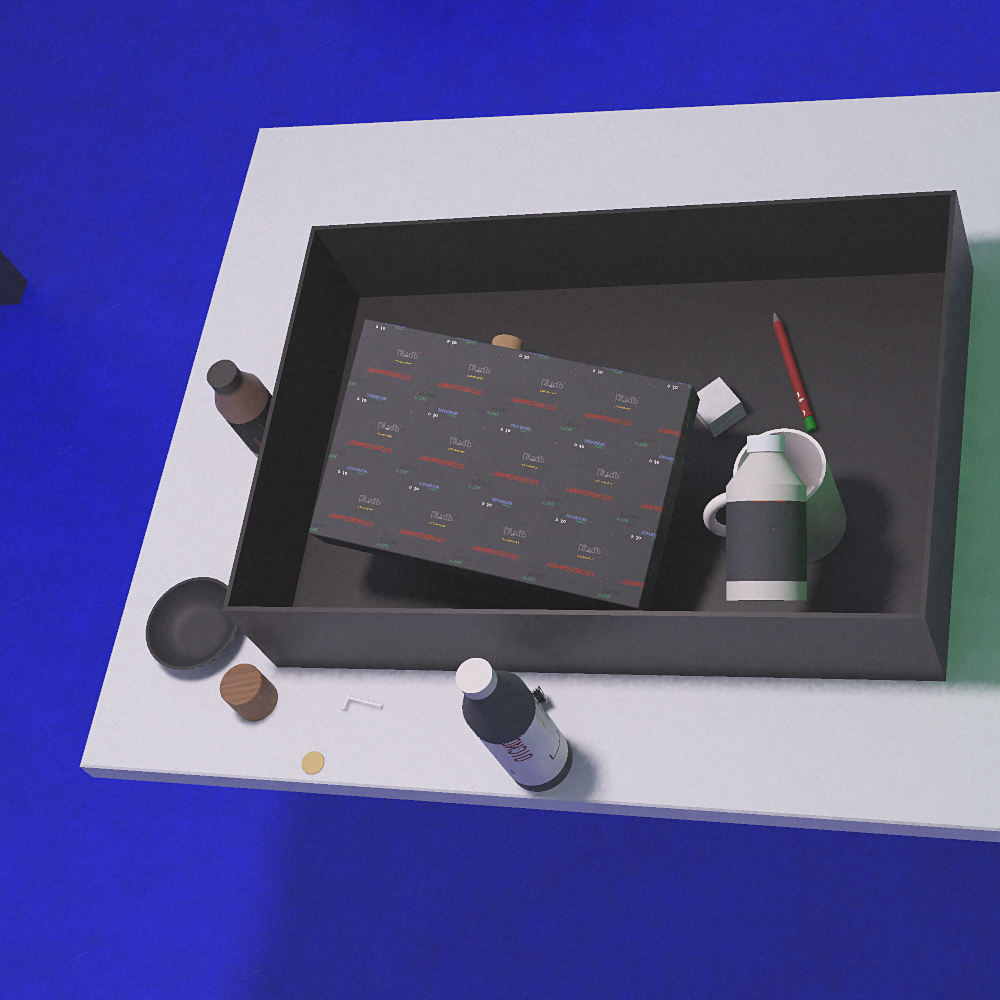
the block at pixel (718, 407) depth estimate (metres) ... 1.90
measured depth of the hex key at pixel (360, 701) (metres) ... 1.90
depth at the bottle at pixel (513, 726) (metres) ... 1.70
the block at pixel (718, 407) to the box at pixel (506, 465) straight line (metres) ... 0.21
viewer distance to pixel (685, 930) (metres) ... 2.34
